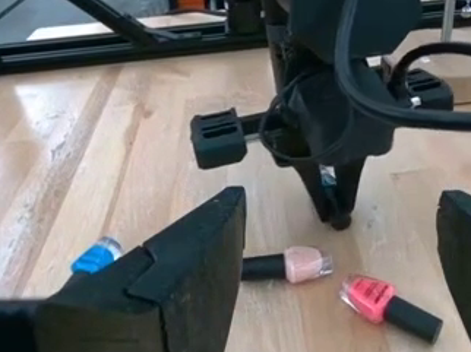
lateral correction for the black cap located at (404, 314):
Right.
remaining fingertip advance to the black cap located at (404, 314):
12.3 cm.
